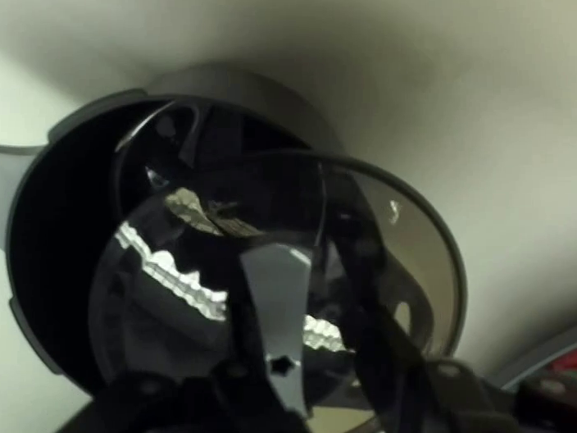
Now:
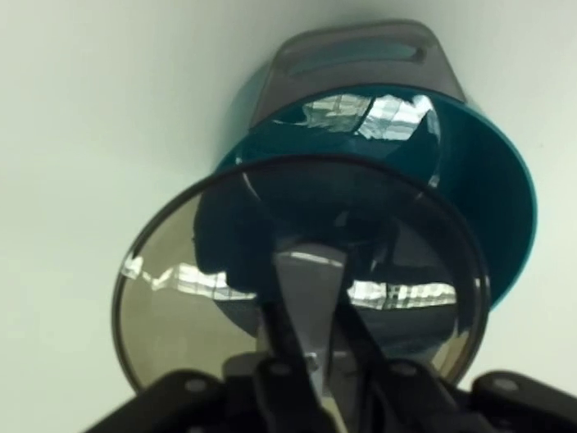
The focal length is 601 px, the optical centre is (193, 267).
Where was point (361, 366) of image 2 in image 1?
on the gripper
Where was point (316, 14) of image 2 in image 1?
out of view
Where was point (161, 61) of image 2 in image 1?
out of view
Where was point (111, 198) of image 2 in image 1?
out of view
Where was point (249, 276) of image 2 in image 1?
moved
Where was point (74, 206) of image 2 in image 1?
out of view
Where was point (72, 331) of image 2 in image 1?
out of view
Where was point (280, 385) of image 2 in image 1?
on the gripper
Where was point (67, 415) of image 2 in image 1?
out of view
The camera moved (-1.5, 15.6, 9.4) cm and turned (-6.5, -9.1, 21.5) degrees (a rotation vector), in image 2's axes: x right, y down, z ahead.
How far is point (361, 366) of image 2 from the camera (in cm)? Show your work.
Same point in image 1: it moves with the camera, so can't triangulate
Depth by eye ≈ 13.5 cm
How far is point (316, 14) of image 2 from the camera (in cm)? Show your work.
Same point in image 1: out of view, so can't triangulate
Depth by eye ≈ 23.9 cm
